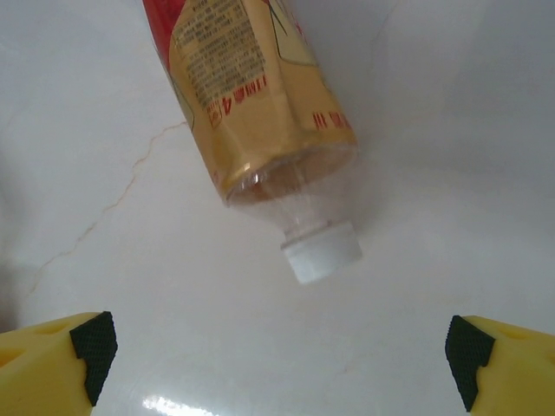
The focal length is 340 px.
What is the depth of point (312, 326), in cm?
17.5
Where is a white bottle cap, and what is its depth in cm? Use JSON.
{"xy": [321, 253], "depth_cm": 13.2}
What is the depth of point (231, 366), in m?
0.187
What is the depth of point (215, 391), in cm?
18.9
